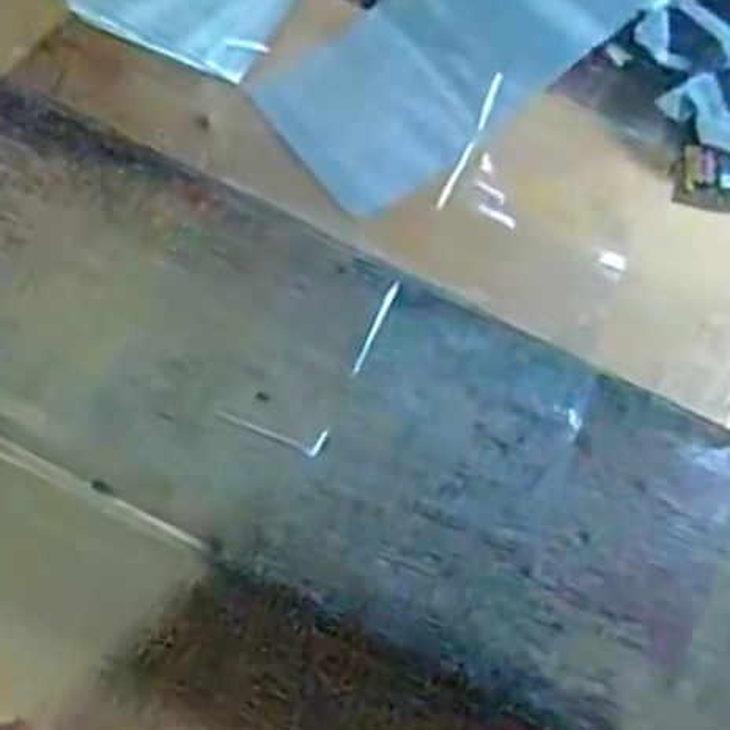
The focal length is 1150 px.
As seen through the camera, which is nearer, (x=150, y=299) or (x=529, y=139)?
(x=150, y=299)

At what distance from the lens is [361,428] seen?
22.01 inches

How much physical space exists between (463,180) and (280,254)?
0.450ft

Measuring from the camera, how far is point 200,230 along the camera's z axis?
60.1 cm

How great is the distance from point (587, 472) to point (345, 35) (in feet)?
1.054

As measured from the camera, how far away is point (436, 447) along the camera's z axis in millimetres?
559

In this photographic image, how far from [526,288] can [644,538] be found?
0.582 ft

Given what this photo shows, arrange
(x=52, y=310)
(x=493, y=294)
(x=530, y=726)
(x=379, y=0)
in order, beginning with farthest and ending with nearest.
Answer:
(x=379, y=0), (x=493, y=294), (x=52, y=310), (x=530, y=726)

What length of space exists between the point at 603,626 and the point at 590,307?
20.7cm

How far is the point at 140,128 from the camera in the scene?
2.257ft

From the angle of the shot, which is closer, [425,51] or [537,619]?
[537,619]

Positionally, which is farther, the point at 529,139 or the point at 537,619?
the point at 529,139

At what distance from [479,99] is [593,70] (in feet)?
0.262

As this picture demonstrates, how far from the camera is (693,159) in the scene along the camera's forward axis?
692 millimetres

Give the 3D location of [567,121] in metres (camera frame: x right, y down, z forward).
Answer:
(0.122, -0.147, 0.718)

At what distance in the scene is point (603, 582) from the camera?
535 millimetres

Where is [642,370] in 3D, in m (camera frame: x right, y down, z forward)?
(0.155, 0.004, 0.661)

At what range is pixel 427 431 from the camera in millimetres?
563

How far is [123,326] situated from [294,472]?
11.6 centimetres

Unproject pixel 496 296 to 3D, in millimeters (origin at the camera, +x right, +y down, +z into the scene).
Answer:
(74, -38, 665)

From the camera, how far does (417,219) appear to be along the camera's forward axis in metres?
0.678

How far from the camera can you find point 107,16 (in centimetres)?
68.8

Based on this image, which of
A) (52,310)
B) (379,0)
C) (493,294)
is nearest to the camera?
(52,310)
